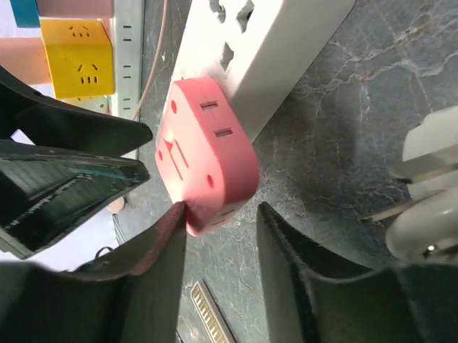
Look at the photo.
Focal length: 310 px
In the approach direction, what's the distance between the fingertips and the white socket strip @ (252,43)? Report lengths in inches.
The white socket strip @ (252,43) is 0.8 inches ahead.

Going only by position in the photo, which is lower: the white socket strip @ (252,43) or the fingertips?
The fingertips are lower in the photo.

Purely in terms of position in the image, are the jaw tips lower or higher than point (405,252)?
In the image, the jaw tips appear higher than point (405,252).

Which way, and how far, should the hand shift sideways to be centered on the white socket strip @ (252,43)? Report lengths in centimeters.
1.1 centimeters right, roughly.

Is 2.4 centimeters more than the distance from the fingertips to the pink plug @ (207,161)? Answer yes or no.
no

